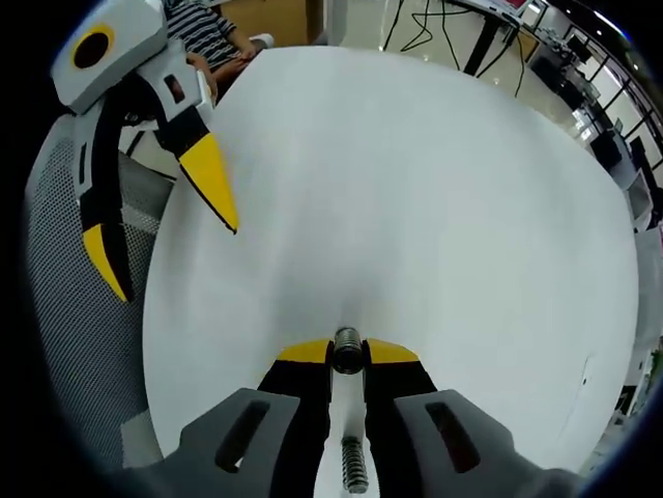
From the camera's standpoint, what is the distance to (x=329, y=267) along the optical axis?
0.156m

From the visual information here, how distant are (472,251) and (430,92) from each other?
20.8 centimetres

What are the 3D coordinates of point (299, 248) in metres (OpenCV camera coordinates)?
(-0.029, 0.002, 0.160)

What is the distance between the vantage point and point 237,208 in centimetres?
16.8

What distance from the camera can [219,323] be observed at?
14.3 cm

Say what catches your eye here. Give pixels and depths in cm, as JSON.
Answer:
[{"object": "spring", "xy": [349, 352], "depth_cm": 10.0}]

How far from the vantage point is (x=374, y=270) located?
0.156 meters

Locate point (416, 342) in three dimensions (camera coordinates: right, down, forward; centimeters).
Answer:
(5.6, 7.0, 14.2)

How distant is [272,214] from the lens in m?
0.167

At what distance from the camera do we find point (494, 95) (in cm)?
22.7

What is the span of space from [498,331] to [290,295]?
0.176 m

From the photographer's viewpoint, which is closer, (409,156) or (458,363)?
(458,363)

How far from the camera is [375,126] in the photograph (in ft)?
0.632

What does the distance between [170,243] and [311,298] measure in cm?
14.3

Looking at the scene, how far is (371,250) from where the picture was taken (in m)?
0.160

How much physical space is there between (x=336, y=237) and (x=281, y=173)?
0.074 m

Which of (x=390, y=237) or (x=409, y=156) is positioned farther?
(x=409, y=156)

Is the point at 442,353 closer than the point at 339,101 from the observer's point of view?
Yes
